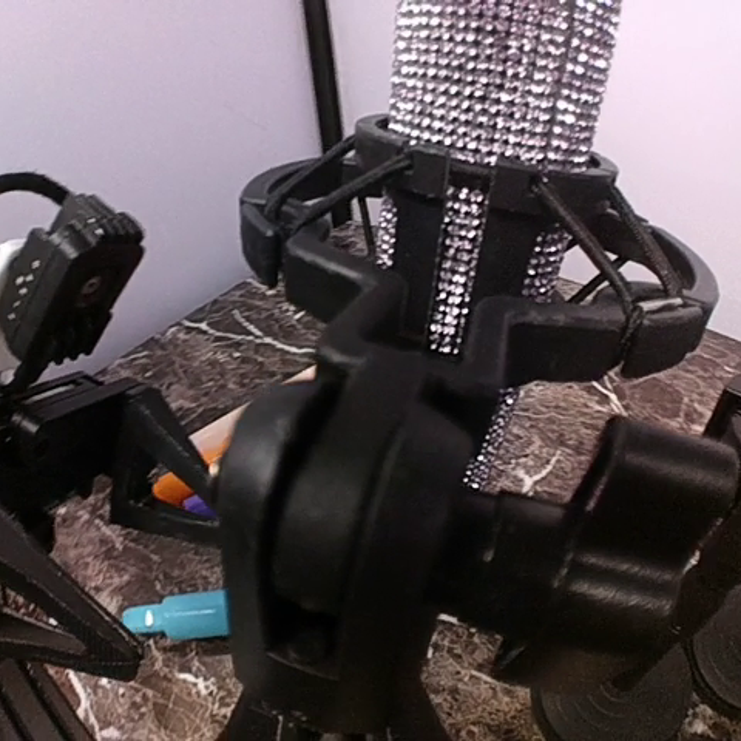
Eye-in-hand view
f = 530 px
The camera sees the microphone seen at (494, 81) at a depth of 8 cm.
Viewed through the wrist-mounted camera, the microphone seen at (494, 81) is displaced vertically from the gripper's boresight by 10 cm up.
To bring the tool in line with the microphone seen at (494, 81), nudge it right.
